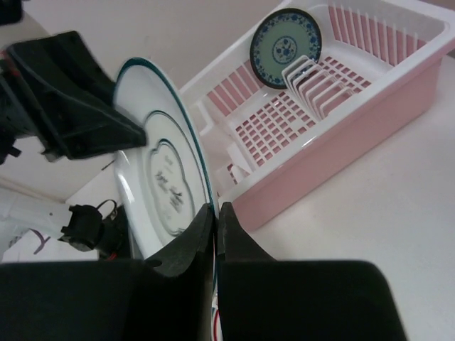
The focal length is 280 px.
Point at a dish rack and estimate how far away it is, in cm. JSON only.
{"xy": [274, 143], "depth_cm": 55.4}
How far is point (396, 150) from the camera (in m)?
0.43
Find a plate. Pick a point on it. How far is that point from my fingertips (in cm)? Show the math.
Where the fingertips would meet: pixel (219, 208), depth ≈ 14.9 cm
Plate: pixel (288, 35), depth ≈ 54.6 cm
Ahead = object depth - fingertip depth = 54.6 - 14.9 = 39.7 cm
Right of the fingertips ≈ 12.1 cm
Down from the fingertips ≈ -28.8 cm
Distance = √(ahead² + right² + down²) = √(39.7² + 12.1² + (-28.8)²) = 50.5 cm
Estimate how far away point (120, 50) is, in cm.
66.7
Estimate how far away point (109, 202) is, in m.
0.79
